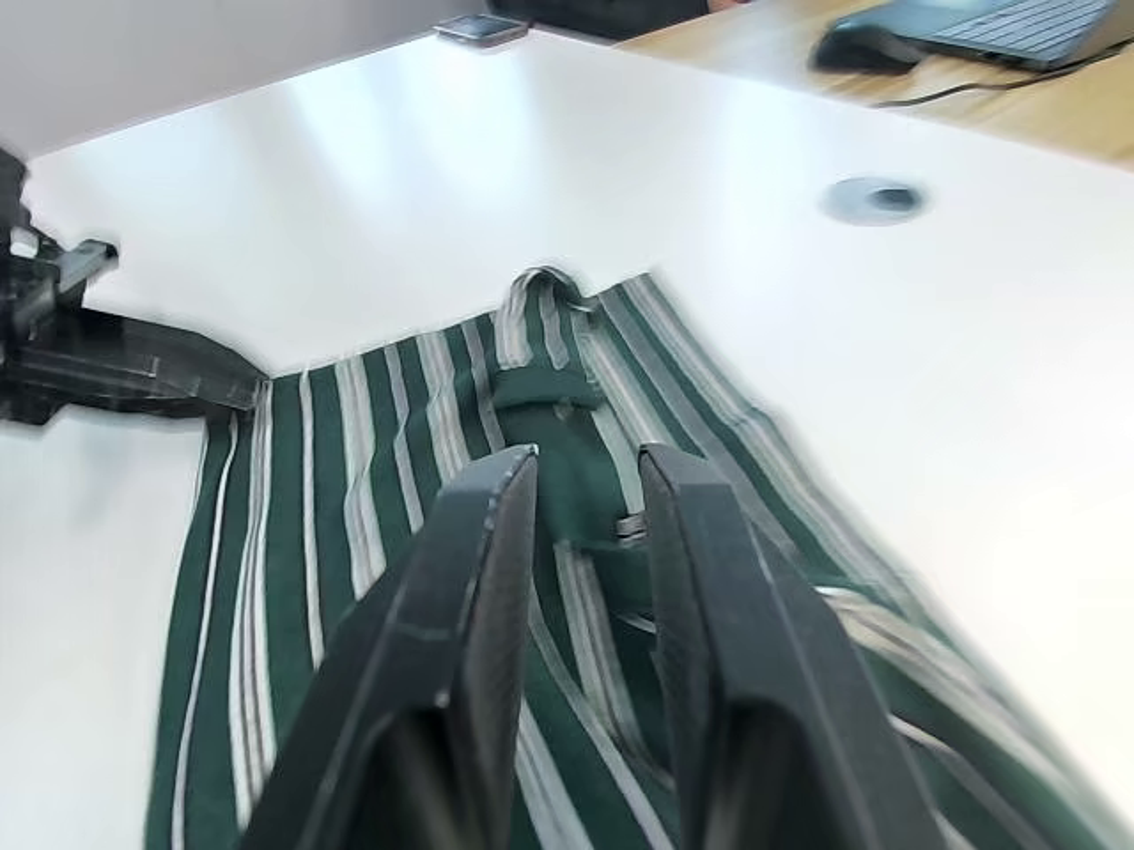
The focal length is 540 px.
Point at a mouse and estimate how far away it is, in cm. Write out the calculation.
Pixel: (837, 54)
Endpoints: (818, 44), (920, 50)
Size in pixels = sqrt((920 - 818)^2 + (50 - 44)^2) = 102 px
True size: about 8.8 cm
Distance = focal length * true size / size in pixels = 540 * 8.8 / 102 = 46.6 cm
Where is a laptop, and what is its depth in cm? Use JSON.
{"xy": [1025, 34], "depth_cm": 47.1}
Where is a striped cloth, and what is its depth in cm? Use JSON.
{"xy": [316, 491], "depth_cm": 22.8}
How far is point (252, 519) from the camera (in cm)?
22.5
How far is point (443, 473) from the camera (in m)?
0.218
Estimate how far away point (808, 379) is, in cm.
23.3
